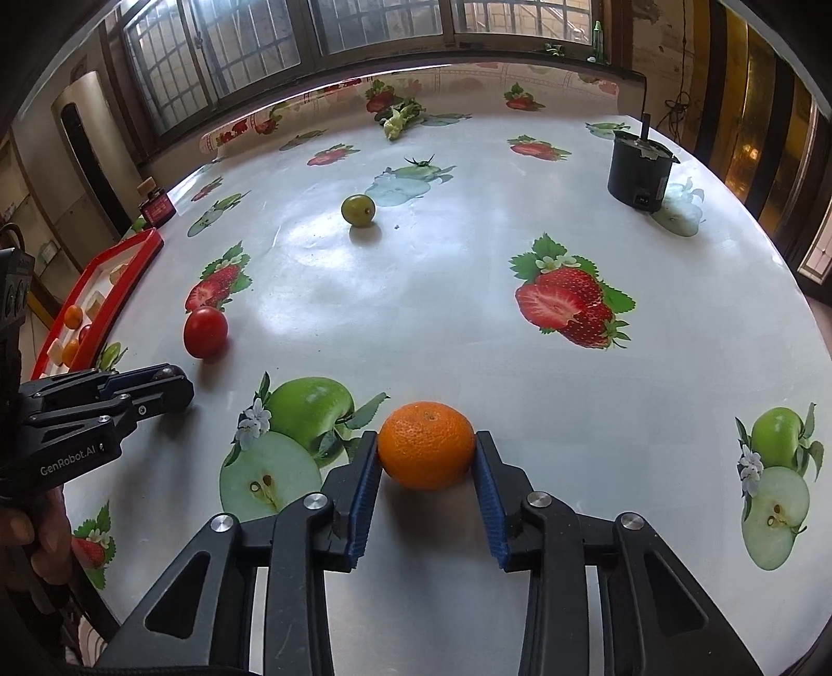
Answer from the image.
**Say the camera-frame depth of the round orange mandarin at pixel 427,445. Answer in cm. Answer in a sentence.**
The round orange mandarin at pixel 427,445 sits 10.3 cm from the camera.

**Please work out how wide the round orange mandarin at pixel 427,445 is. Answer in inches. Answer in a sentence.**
The width of the round orange mandarin at pixel 427,445 is 1.3 in.

